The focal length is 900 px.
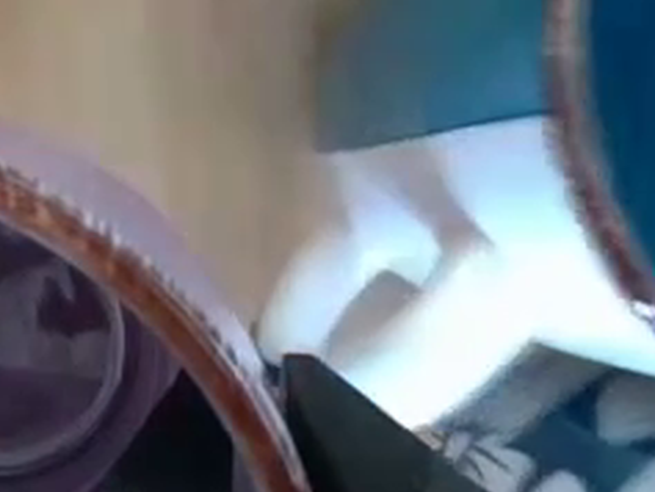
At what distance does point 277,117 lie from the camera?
197mm

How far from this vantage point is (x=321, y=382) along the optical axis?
100 millimetres

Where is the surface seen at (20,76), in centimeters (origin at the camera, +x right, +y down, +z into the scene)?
(-6.2, -3.5, 17.5)

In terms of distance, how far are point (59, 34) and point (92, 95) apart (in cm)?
1.4

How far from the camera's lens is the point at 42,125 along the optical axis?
0.582ft

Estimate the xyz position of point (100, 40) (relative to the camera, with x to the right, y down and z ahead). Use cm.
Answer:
(-4.7, -4.3, 18.2)

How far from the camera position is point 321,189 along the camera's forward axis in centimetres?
20.0

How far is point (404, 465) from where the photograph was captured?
3.19 inches

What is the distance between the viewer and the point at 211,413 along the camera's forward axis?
0.288 feet

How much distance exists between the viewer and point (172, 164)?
0.188m

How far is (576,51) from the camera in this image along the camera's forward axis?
10.6 cm

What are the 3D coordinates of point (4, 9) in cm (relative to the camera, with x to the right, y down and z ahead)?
(-6.5, -4.8, 17.4)

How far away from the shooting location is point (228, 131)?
19.2 cm
